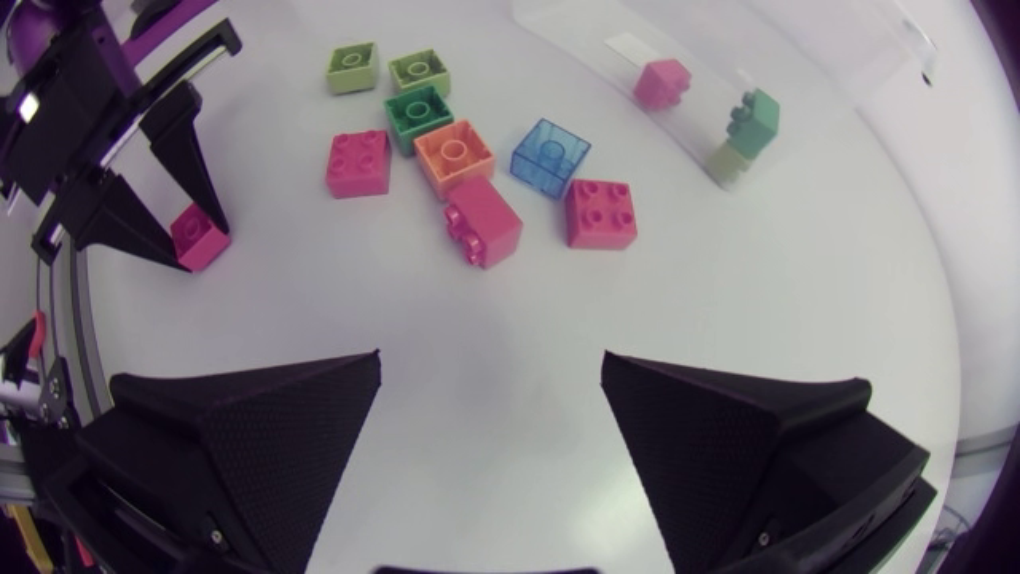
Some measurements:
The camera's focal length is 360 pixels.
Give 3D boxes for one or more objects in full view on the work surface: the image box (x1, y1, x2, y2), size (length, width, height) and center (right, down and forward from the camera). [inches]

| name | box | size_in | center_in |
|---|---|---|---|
| blue translucent toy brick | [510, 120, 591, 199] | [1.3, 1.2, 0.9] | [0.8, -2.6, 7.4] |

